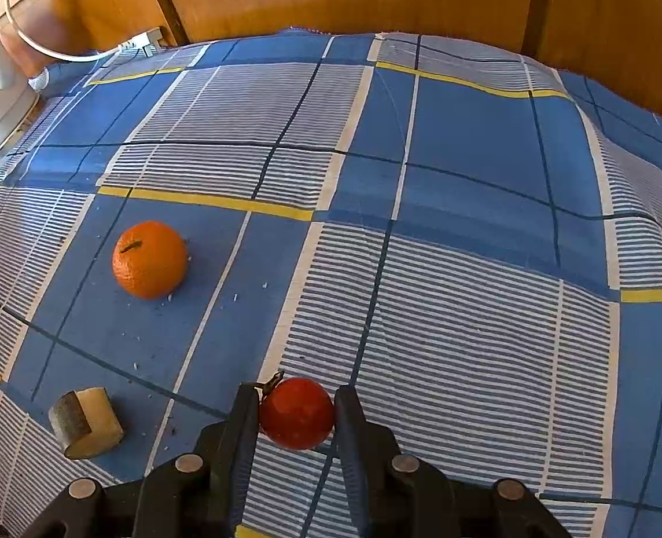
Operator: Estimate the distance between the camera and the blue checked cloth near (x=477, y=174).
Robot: 19.3 cm
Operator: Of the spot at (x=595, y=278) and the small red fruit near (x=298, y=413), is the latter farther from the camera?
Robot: nope
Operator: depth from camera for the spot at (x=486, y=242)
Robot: 17.2 cm
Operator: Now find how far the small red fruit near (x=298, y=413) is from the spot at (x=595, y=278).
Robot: 17.1 cm
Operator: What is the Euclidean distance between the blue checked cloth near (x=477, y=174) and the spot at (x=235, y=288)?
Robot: 15.1 cm
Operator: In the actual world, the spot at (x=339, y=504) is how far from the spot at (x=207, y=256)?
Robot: 13.8 cm
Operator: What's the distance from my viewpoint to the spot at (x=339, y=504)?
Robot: 12.0 cm
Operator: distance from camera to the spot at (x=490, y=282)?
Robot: 16.2 cm
